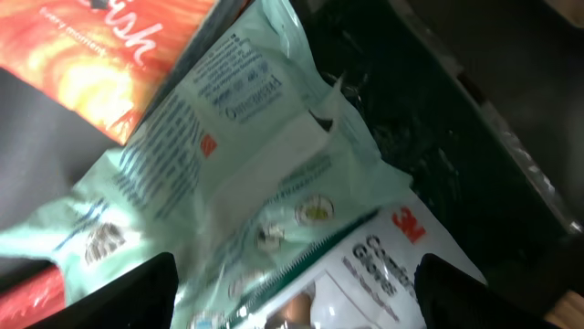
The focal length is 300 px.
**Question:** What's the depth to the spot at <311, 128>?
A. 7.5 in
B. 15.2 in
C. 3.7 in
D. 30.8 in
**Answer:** C.

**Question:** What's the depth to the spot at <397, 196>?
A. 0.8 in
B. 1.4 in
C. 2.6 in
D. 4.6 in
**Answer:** D.

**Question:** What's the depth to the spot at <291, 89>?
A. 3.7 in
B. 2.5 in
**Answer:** A.

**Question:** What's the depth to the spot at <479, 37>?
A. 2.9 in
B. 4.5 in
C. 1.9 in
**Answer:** B.

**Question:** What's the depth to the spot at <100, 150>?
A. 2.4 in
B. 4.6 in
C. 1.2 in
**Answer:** B.

